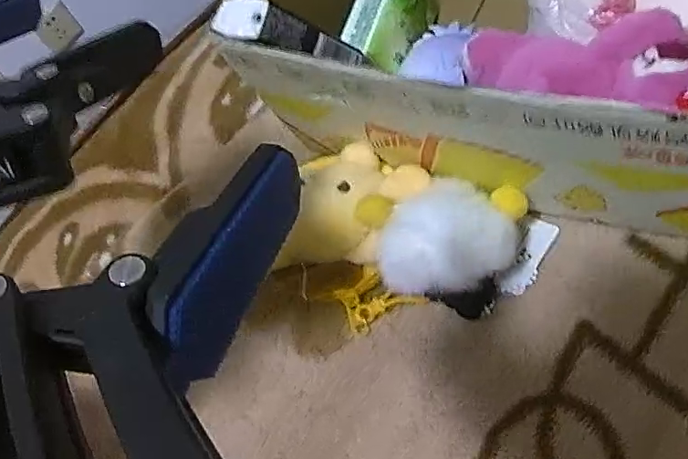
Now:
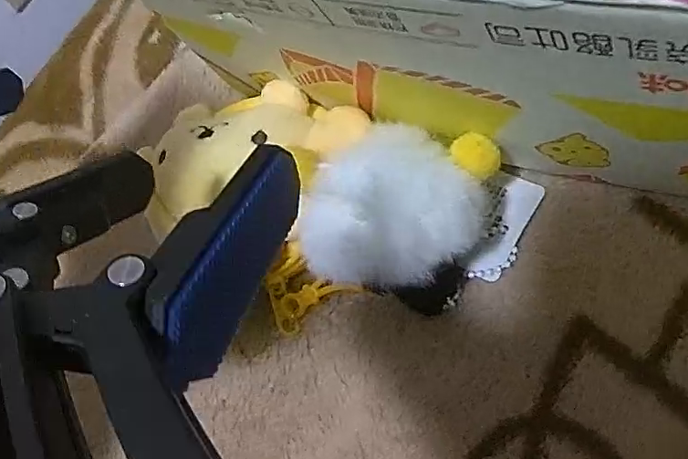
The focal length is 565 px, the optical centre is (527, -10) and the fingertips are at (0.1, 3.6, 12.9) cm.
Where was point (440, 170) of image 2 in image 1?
[483, 213]
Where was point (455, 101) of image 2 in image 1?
[497, 163]
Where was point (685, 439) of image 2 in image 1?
[659, 411]
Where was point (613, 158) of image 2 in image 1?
[609, 204]
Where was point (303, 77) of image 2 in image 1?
[379, 142]
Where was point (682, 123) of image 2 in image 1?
[654, 179]
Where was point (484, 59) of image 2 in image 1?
[519, 136]
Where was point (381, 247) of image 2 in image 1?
[438, 270]
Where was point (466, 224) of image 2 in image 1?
[501, 253]
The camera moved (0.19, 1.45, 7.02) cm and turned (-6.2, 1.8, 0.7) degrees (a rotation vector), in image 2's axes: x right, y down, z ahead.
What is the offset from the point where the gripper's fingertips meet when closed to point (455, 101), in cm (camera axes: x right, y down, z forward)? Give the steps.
Match in image 1: (497, 163)
Lens distortion: small
Without the rotation = (497, 163) rotated by (6.2, -1.8, -0.7) degrees = (482, 99)
Parallax in x = 482 - 455 = 27 px
Pixels from centre = 482 - 527 = -45 px
Depth = (focal length * move right - pixels from centre * move ahead) / parallax = (565 * 0.19 - (-45) * 7.02) / 27 = (107.35 - (-315.9)) / 27 = 423.25 / 27 = 15.7 cm
Right of the camera = (x - centre x) * depth / focal length = (455 - 527) * 15.7 / 565 = -2.0 cm
Down from the camera = (y - centre y) * depth / focal length = (101 - (-10)) * 15.7 / 565 = 3.1 cm
From the fingertips = (right, down, depth) - fingertips = (-2.0, 3.1, 15.7) - (0.1, 3.6, 12.9) = (-2.1, -0.5, 2.8) cm
Would closing now pinch that exact spot? no
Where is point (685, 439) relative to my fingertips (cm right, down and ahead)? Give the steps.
Match in image 1: (659, 411)
Lens distortion: significant, but it mostly cancels in the depth
Without the rotation = (659, 411) rotated by (6.2, -1.8, -0.7) degrees = (636, 319)
Parallax in y = 319 - 439 = -120 px
Pixels from centre = 319 - (-10) = 329 px
Depth = (focal length * move down - pixels from centre * move ahead) / parallax = (565 * 1.45 - 329 * 7.02) / (-120) = (819.25 - 2309.58) / (-120) = -1490.33 / (-120) = 12.4 cm
Right of the camera: about 4.7 cm
Down from the camera: about 13.4 cm
From the fingertips = (right, down, depth) - fingertips = (4.7, 13.4, 12.4) - (0.1, 3.6, 12.9) = (4.6, 9.8, -0.5) cm
Would closing now pinch that exact spot? no
